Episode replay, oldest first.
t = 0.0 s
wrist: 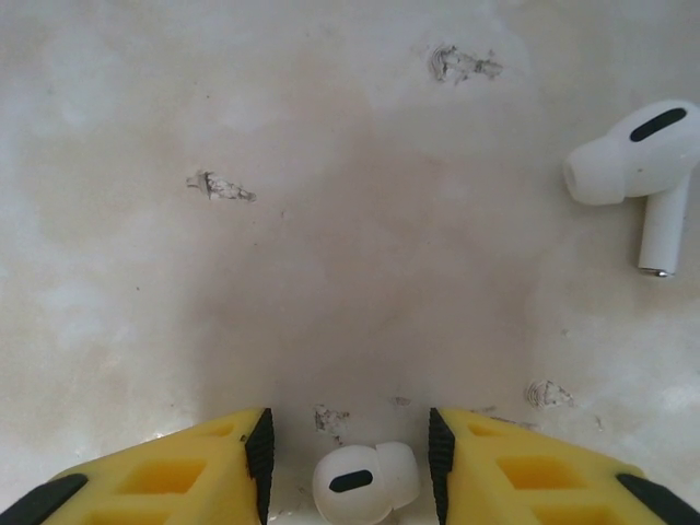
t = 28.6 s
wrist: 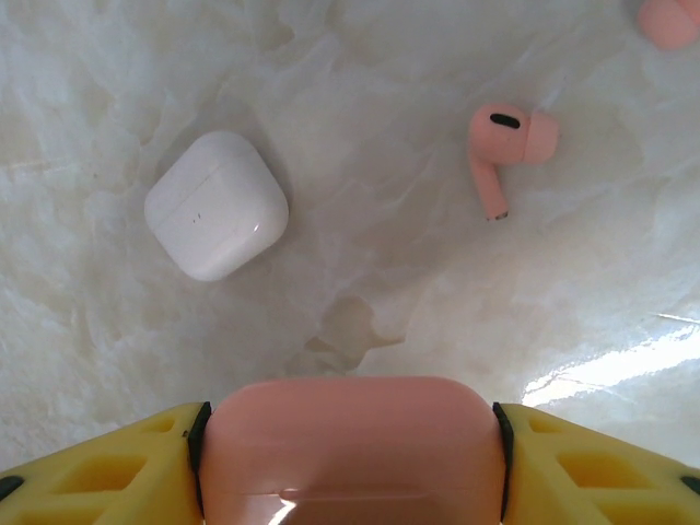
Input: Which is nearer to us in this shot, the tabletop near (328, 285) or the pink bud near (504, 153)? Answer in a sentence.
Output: From the camera's viewpoint, the closer of the tabletop near (328, 285) and the pink bud near (504, 153) is the pink bud.
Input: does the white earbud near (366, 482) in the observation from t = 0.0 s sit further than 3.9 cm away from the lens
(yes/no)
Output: yes
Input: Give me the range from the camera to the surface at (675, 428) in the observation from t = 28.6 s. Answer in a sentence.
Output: Seen from the camera, the surface at (675, 428) in the observation from t = 28.6 s lies at a depth of 12.9 cm.
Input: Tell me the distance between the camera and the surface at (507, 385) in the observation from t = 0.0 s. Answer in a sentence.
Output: The distance between the camera and the surface at (507, 385) in the observation from t = 0.0 s comes out to 9.2 cm.
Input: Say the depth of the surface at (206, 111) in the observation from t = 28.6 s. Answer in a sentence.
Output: By my estimate, the surface at (206, 111) in the observation from t = 28.6 s is 16.0 cm from the camera.
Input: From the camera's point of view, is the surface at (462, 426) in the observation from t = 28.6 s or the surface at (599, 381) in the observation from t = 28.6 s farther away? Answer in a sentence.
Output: Measured from the camera, the farther of the surface at (599, 381) in the observation from t = 28.6 s and the surface at (462, 426) in the observation from t = 28.6 s is the surface at (599, 381) in the observation from t = 28.6 s.
